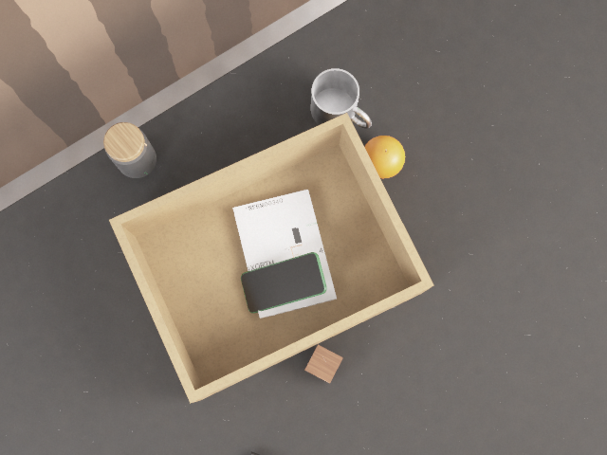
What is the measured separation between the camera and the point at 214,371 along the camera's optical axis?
131.1 cm

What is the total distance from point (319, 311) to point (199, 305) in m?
0.195

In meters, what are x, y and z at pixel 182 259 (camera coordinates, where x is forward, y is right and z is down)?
(1.343, -0.199, 0.052)

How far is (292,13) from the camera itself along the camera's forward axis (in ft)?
7.023

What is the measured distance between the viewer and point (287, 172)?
4.500ft

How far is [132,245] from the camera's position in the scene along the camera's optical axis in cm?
125.4

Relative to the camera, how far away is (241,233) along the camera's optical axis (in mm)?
1337

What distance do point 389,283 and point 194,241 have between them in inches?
12.94

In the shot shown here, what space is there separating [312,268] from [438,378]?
0.905 feet

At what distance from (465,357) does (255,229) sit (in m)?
0.402

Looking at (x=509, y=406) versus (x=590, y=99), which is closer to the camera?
(x=509, y=406)

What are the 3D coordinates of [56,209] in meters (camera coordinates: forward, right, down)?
(1.359, -0.409, -0.029)

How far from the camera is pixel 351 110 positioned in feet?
4.315

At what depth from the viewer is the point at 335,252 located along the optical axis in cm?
134.8

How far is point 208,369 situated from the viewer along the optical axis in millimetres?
1311
